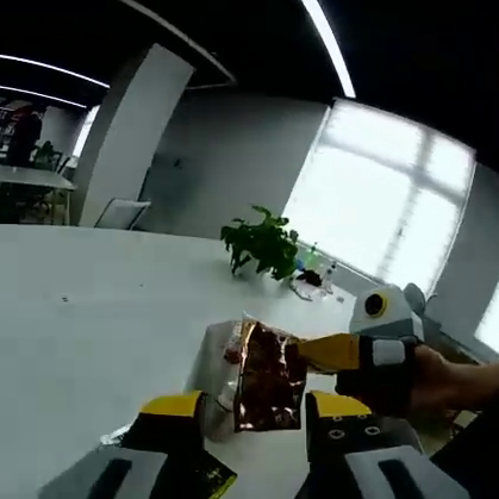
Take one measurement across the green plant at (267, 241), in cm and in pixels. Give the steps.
Real span ≈ 36.4 cm
Edges: (220, 235), (297, 246)
Span in the image = √((297 - 220)² + (246 - 235)²) = 78 px
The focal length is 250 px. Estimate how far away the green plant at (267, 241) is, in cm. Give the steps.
Depth = focal length × real span / span in the image = 250 × 36.4 / 78 = 116.7 cm
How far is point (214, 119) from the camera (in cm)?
297.8
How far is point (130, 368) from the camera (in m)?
0.395
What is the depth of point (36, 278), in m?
0.469
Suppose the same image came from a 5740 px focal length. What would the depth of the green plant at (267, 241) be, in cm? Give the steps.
Depth = focal length × real span / span in the image = 5740 × 36.4 / 78 = 2678.7 cm
